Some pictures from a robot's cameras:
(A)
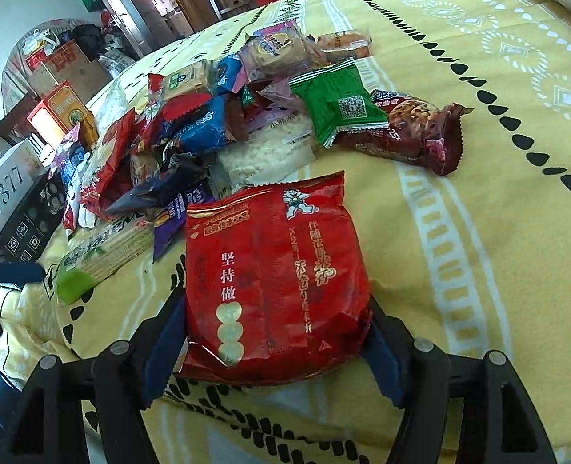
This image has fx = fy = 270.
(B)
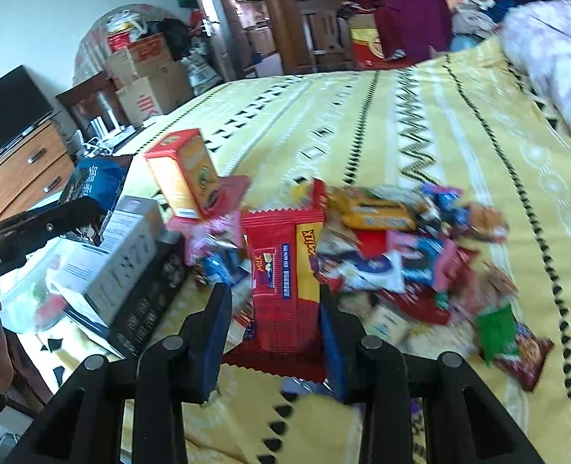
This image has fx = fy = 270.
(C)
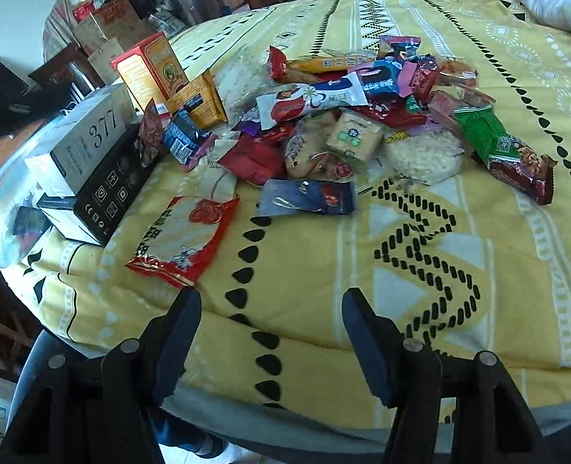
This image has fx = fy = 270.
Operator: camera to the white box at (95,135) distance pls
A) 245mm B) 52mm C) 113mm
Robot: A) 245mm
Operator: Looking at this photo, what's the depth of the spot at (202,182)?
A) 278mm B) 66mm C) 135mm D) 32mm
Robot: A) 278mm
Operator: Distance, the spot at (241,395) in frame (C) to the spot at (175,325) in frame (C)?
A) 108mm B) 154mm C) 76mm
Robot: A) 108mm
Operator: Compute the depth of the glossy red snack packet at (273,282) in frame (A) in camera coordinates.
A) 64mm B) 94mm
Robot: B) 94mm
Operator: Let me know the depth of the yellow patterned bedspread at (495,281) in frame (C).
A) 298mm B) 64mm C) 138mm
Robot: C) 138mm
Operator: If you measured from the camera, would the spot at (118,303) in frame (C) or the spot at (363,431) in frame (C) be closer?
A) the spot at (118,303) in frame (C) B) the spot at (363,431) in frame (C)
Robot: B) the spot at (363,431) in frame (C)
